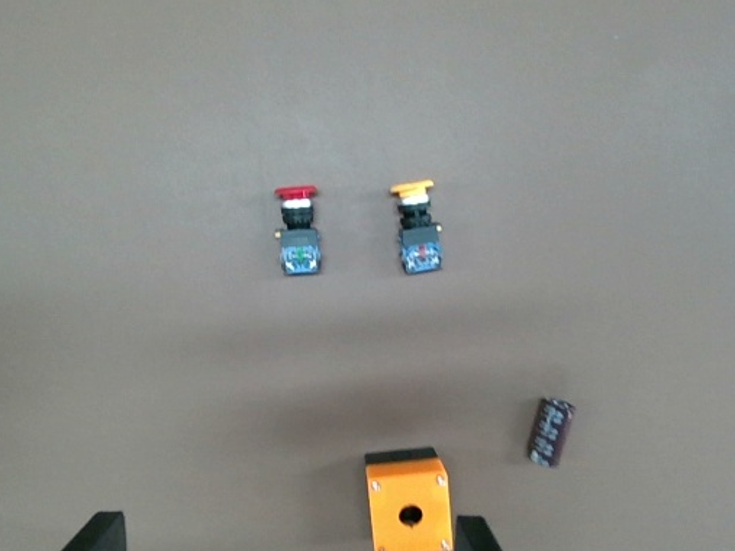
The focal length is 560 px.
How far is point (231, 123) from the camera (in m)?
0.511
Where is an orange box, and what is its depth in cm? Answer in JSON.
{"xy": [408, 479], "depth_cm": 50.2}
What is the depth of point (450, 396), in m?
0.554
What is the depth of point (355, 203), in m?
0.523
